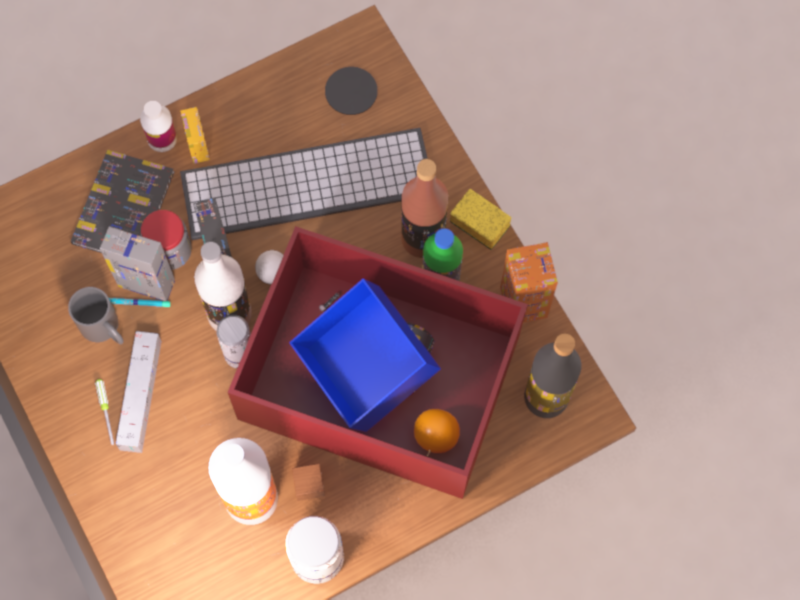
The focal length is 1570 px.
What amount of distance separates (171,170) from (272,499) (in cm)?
63.5

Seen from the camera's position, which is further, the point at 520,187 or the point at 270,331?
the point at 520,187

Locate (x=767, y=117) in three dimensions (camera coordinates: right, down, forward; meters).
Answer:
(0.858, -0.426, 3.659)

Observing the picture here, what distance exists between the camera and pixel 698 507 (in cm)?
335.7

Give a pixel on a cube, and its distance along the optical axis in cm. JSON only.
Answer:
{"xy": [308, 482], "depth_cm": 254.9}

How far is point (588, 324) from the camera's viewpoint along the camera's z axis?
3.490 m

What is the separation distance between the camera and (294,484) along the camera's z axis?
254.8 cm

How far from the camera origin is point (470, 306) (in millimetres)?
2602

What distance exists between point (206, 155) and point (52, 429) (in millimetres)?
548

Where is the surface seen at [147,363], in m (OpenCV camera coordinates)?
(-0.422, 0.106, 2.615)

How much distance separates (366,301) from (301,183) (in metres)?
0.285

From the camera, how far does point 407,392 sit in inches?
99.51

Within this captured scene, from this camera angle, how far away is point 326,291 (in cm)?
270.3

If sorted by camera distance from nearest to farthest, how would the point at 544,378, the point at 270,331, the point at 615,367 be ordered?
the point at 544,378 < the point at 270,331 < the point at 615,367

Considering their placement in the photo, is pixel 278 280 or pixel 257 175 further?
pixel 257 175

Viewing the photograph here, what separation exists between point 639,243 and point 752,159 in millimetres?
343

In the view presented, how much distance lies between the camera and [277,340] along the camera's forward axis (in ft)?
8.771

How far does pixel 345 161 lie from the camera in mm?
2768
